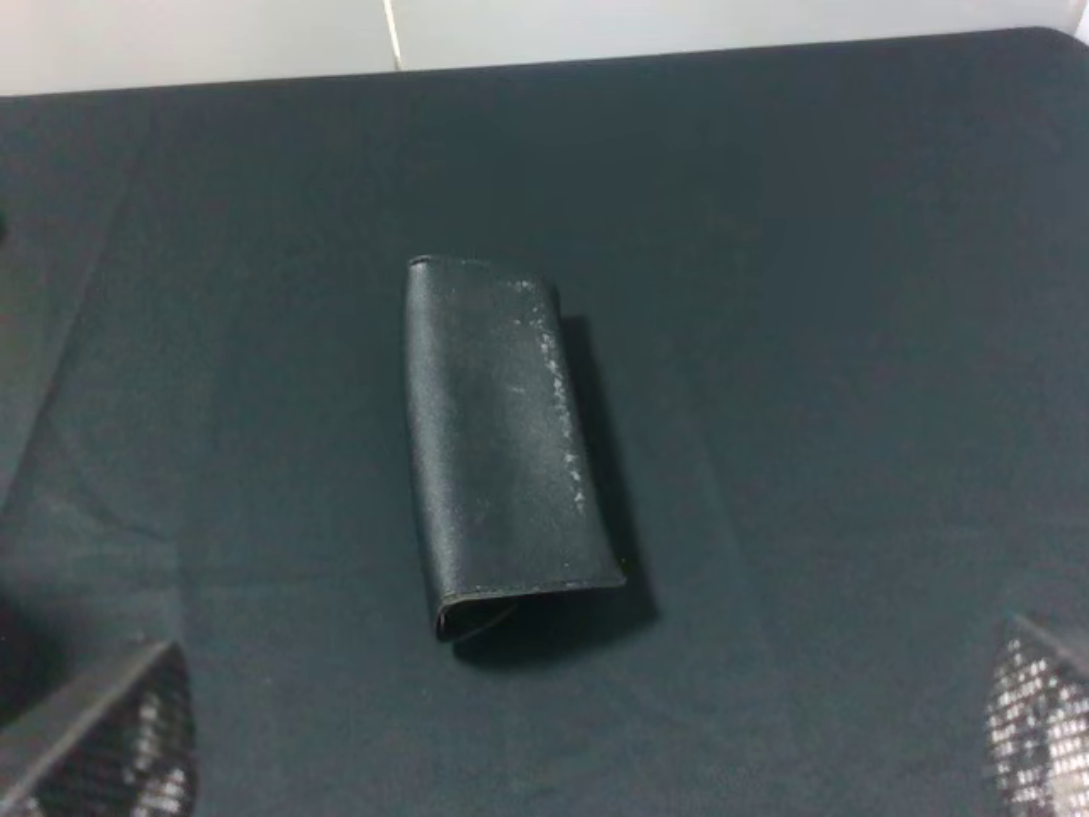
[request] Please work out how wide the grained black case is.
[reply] about 71mm
